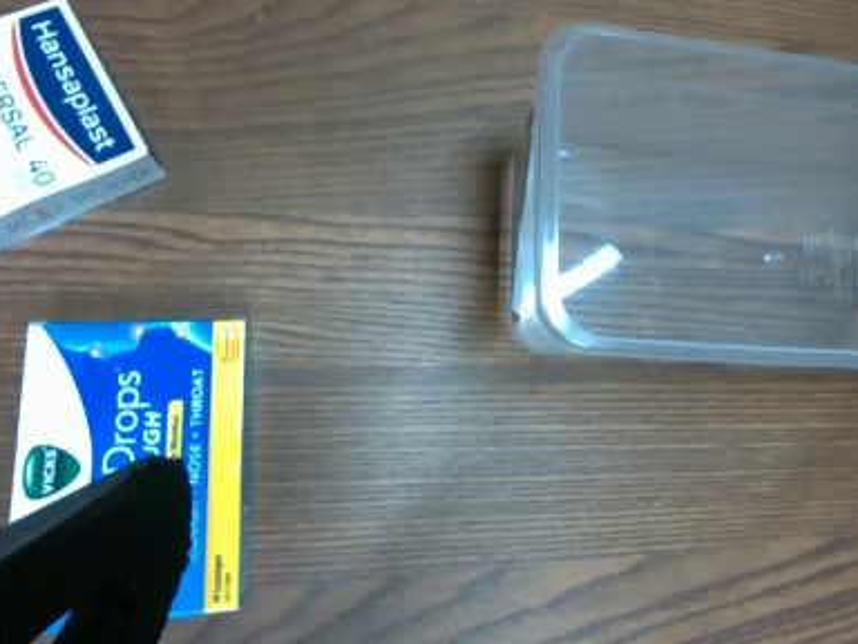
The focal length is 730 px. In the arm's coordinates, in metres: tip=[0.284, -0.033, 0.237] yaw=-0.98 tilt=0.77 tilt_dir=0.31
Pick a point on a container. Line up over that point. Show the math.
Container: pixel (736, 173)
Where the gripper would land: (386, 463)
Error right in the picture ≈ 0.186 m
Error up in the picture ≈ 0.157 m
Picture right, in the arm's axes = (cos(yaw), sin(yaw)) = (cos(-0.98), sin(-0.98)) = (0.557, -0.830)
Picture up, in the arm's axes = (-sin(yaw), cos(yaw)) = (0.830, 0.557)
Move = error right * picture right + error up * picture up = 0.186 * (0.557, -0.830) + 0.157 * (0.830, 0.557) = (0.234, -0.067) m
Goal = tip + move = (0.284, -0.033) + (0.234, -0.067) = (0.518, -0.100) m
Length of the move = sqrt(0.234^2 + (-0.067)^2) = 0.243 m
Lined up to begin with (within 0.02 m)? 0.243 >= 0.02, so no
